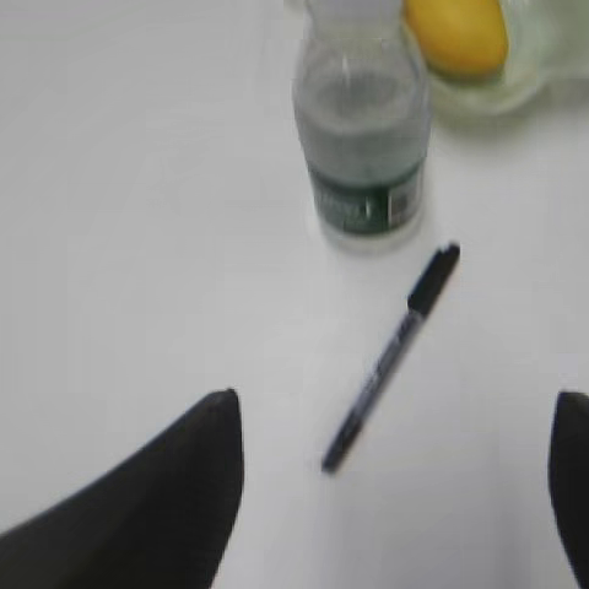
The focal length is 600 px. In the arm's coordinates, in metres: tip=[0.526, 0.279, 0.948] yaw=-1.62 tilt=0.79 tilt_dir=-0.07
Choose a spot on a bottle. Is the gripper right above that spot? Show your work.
Bottle: pixel (361, 82)
Spot straight below the gripper: (381, 506)
Gap right in the image ≈ -0.011 m
Gap up in the image ≈ 0.142 m
Image right, in the arm's axes = (cos(yaw), sin(yaw)) = (cos(-1.62), sin(-1.62)) = (-0.049, -0.999)
Image up, in the arm's axes = (-sin(yaw), cos(yaw)) = (0.999, -0.049)
Move = gap right · image right + gap up · image up = -0.011 · (-0.049, -0.999) + 0.142 · (0.999, -0.049) = (0.142, 0.004) m
Goal = tip + move = (0.526, 0.279) + (0.142, 0.004) = (0.668, 0.283) m
Length of the move = √(0.142² + 0.004²) = 0.142 m
Lined up (within 0.02 m)? 0.142 ≥ 0.02, so no
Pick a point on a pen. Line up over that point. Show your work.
Pen: pixel (421, 301)
Spot straight below the gripper: (381, 506)
Gap right in the image ≈ 0.019 m
Gap up in the image ≈ 0.098 m
Image right, in the arm's axes = (cos(yaw), sin(yaw)) = (cos(-1.62), sin(-1.62)) = (-0.049, -0.999)
Image up, in the arm's axes = (-sin(yaw), cos(yaw)) = (0.999, -0.049)
Move = gap right · image right + gap up · image up = 0.019 · (-0.049, -0.999) + 0.098 · (0.999, -0.049) = (0.097, -0.024) m
Goal = tip + move = (0.526, 0.279) + (0.097, -0.024) = (0.623, 0.255) m
Length of the move = √(0.097² + (-0.024)²) = 0.100 m
Lined up before the move (within 0.02 m)? 0.100 ≥ 0.02, so no
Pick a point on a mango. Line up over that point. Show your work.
Mango: pixel (459, 33)
Spot straight below the gripper: (381, 506)
Gap right in the image ≈ 0.042 m
Gap up in the image ≈ 0.248 m
Image right, in the arm's axes = (cos(yaw), sin(yaw)) = (cos(-1.62), sin(-1.62)) = (-0.049, -0.999)
Image up, in the arm's axes = (-sin(yaw), cos(yaw)) = (0.999, -0.049)
Move = gap right · image right + gap up · image up = 0.042 · (-0.049, -0.999) + 0.248 · (0.999, -0.049) = (0.246, -0.054) m
Goal = tip + move = (0.526, 0.279) + (0.246, -0.054) = (0.772, 0.225) m
Length of the move = √(0.246² + (-0.054)²) = 0.252 m
Lined up before the move (within 0.02 m)? 0.252 ≥ 0.02, so no
